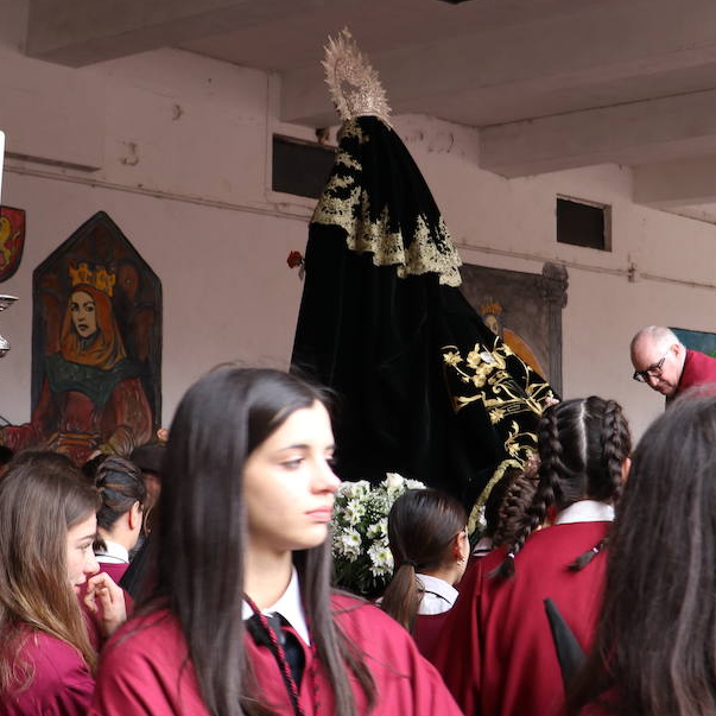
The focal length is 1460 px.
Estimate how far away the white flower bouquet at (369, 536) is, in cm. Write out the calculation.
Edge pixels: (395, 473), (353, 592)
True size ≈ 35.3 cm
Size in pixels = √((395 − 353)² + (592 − 473)²) = 126 px
Depth = focal length × true size ÷ size in pixels = 1460 × 35.3 ÷ 126 = 409.0 cm
